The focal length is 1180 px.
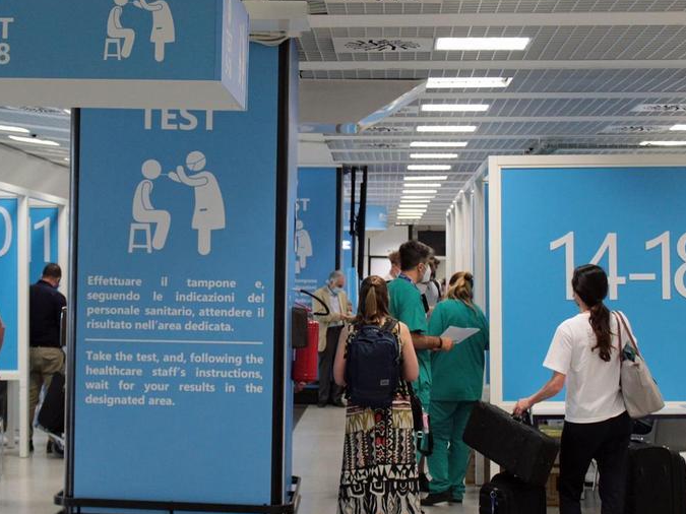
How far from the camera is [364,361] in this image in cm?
597

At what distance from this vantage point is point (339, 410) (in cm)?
1335

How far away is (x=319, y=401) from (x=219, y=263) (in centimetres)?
818

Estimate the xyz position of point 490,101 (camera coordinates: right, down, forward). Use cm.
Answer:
(135, -144, 1099)

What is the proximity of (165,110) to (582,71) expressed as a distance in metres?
4.57

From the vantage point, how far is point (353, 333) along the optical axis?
613cm

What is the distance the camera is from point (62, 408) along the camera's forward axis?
20.9ft

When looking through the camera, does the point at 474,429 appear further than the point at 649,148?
No

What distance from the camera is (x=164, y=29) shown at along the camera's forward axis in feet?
14.2

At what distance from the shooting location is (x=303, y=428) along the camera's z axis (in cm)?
1151

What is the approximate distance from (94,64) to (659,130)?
33.2 ft

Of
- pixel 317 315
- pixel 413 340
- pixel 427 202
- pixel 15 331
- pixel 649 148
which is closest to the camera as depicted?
pixel 413 340

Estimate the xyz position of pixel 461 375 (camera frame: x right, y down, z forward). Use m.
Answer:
(0.75, 0.75, 7.53)

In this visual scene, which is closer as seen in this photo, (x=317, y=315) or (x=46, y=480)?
(x=46, y=480)

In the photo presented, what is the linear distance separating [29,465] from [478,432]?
4.52m

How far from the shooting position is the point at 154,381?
596 centimetres

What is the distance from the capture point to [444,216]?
1265 inches

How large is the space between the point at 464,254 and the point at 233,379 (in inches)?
384

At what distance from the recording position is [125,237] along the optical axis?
597 centimetres

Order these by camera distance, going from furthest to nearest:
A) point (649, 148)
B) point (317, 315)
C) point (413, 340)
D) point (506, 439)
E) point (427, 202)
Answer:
point (427, 202) > point (649, 148) > point (317, 315) > point (413, 340) > point (506, 439)

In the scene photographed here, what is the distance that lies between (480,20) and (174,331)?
9.86 ft

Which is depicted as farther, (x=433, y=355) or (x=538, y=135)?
(x=538, y=135)

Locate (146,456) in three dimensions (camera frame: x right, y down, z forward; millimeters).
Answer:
(-1002, 1021, 5984)
